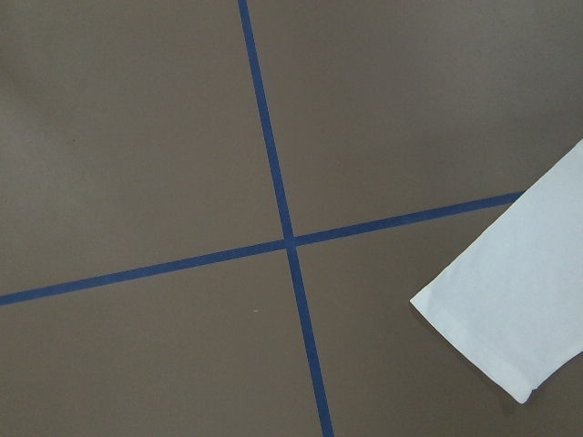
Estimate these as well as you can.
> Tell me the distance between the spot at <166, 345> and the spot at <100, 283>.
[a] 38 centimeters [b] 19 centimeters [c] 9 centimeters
c
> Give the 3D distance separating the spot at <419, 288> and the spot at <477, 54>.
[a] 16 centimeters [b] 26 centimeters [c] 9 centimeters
b
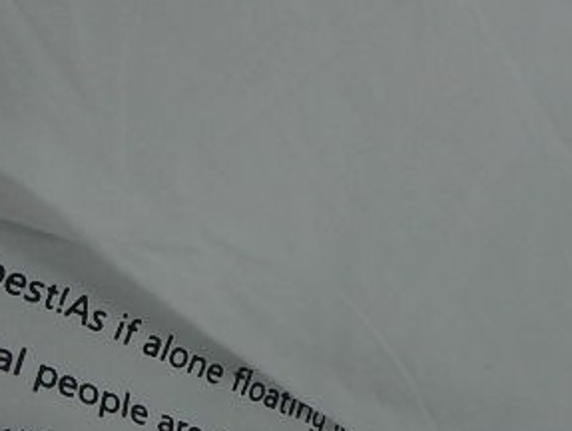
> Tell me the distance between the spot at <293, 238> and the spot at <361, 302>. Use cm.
4 centimeters.
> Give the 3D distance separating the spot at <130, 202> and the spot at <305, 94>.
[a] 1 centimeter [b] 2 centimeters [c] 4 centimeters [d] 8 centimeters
d
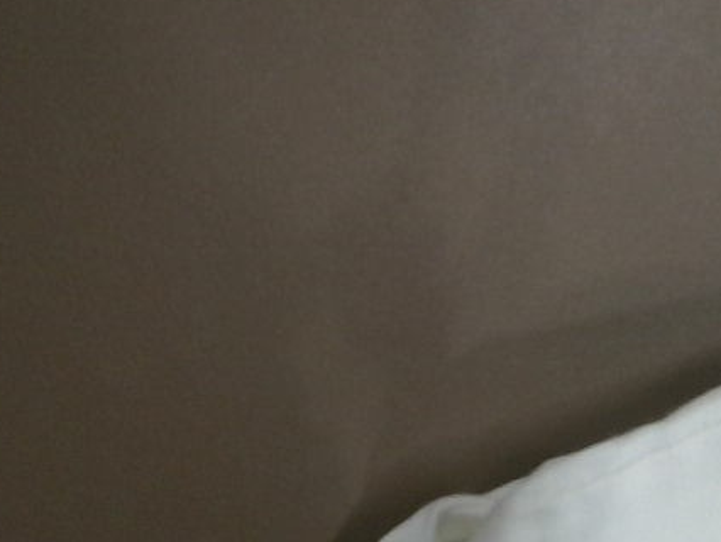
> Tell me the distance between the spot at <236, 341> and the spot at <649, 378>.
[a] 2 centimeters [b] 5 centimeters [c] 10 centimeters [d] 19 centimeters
c
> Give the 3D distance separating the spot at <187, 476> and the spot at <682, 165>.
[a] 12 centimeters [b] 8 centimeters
a
